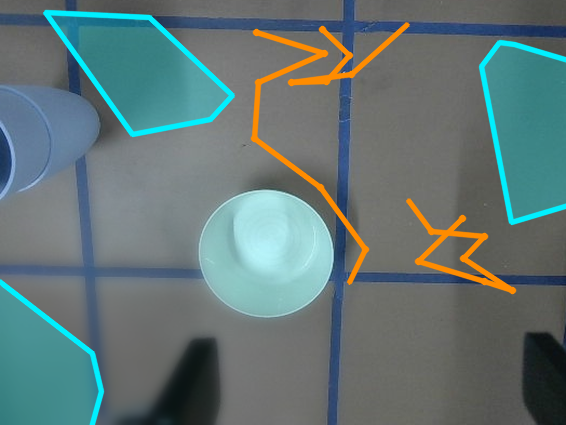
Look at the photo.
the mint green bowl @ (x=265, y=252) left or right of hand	left
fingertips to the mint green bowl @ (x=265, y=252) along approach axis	0.319 metres
